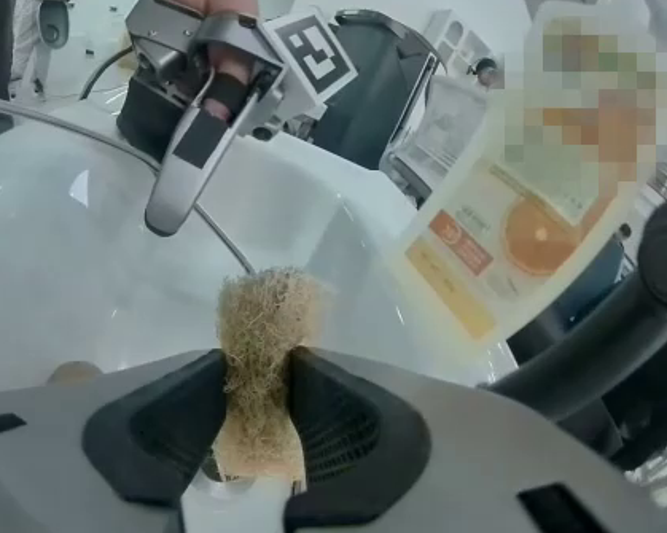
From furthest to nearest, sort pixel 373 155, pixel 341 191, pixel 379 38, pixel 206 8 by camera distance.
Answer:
pixel 373 155
pixel 379 38
pixel 341 191
pixel 206 8

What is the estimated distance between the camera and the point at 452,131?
1038 millimetres

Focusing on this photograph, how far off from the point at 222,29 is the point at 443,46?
9.431 feet

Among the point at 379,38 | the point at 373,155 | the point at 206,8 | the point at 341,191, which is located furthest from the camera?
the point at 373,155

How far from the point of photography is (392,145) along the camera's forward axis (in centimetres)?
138.0

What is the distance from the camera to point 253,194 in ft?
0.84

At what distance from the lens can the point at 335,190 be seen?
0.28 meters

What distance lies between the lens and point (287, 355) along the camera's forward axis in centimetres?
9.8

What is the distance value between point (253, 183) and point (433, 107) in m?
1.28

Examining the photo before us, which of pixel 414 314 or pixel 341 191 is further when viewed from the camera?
pixel 341 191

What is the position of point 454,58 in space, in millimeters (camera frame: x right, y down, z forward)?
(1386, -2001, 1924)

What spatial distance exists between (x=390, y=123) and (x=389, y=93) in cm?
17.5

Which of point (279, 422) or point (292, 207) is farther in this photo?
point (292, 207)

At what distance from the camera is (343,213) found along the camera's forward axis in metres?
0.26

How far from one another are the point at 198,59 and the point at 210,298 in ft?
0.66

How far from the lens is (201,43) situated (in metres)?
0.10

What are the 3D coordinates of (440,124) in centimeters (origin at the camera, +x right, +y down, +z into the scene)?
(57.2, -67.7, 109.9)

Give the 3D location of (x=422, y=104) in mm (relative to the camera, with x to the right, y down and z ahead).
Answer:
(569, -903, 1238)

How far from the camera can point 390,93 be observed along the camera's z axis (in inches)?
44.01

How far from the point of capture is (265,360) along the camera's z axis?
94mm

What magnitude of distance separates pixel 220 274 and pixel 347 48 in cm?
149.1

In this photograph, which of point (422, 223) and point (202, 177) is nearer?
point (202, 177)

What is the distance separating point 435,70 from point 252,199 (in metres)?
1.48
